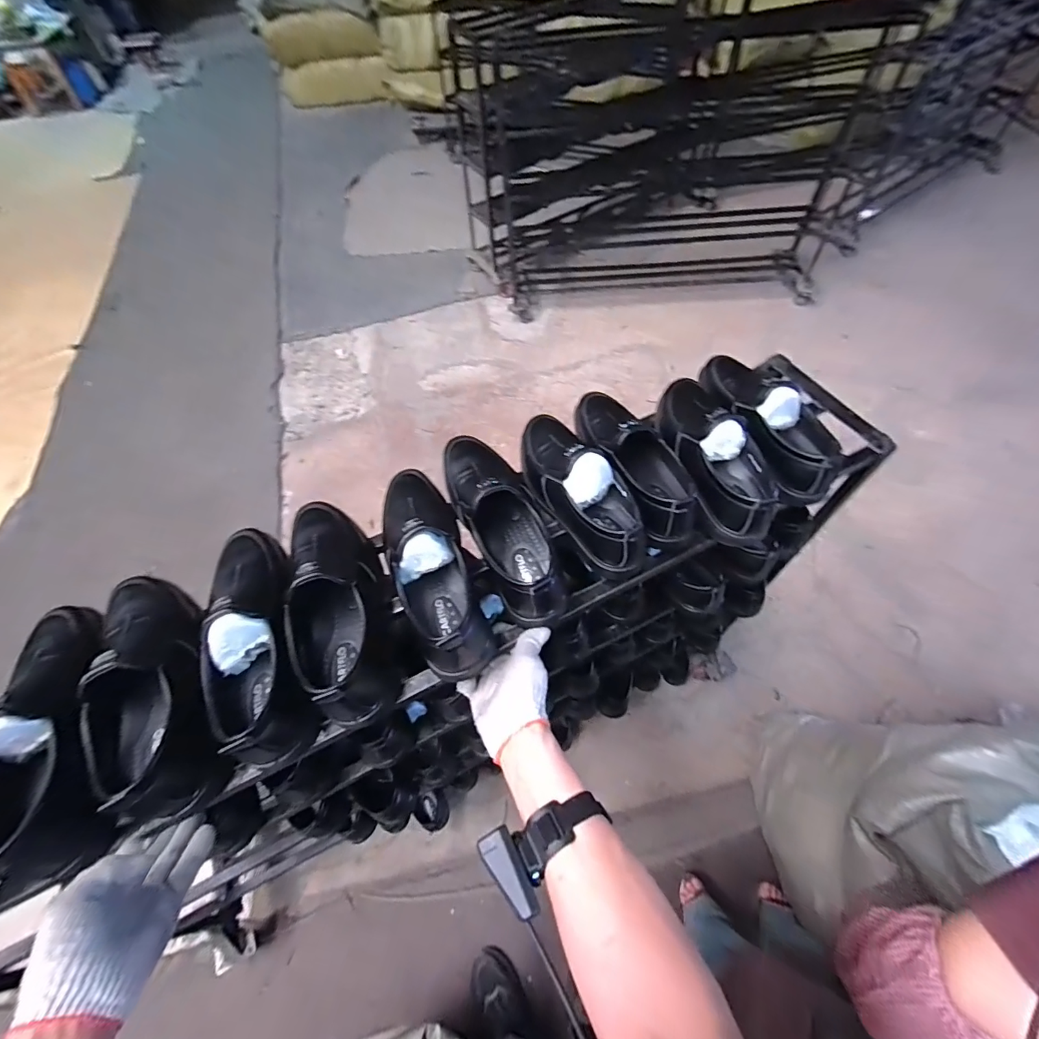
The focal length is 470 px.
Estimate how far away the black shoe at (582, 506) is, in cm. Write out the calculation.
Edges: (529, 420), (639, 567)
Actual size across the line of sight ≈ 24.0 cm
Apparent size = √((639 − 529)² + (567 − 420)²) = 184 px
Depth = focal length × actual size / apparent size = 470 × 24.0 / 184 = 61.3 cm
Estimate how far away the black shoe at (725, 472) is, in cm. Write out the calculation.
Edges: (678, 379), (758, 543)
Actual size across the line of sight ≈ 24.4 cm
Apparent size = √((758 − 678)² + (543 − 379)²) = 182 px
Depth = focal length × actual size / apparent size = 470 × 24.4 / 182 = 63.0 cm
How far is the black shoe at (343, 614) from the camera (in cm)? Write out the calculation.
Edges: (322, 502), (355, 727)
Actual size across the line of sight ≈ 26.8 cm
Apparent size = √((355 − 322)² + (727 − 502)²) = 227 px
Depth = focal length × actual size / apparent size = 470 × 26.8 / 227 = 55.5 cm
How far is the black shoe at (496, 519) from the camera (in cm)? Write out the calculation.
Edges: (458, 437), (554, 621)
Actual size across the line of sight ≈ 26.5 cm
Apparent size = √((554 − 458)² + (621 − 437)²) = 208 px
Depth = focal length × actual size / apparent size = 470 × 26.5 / 208 = 59.9 cm
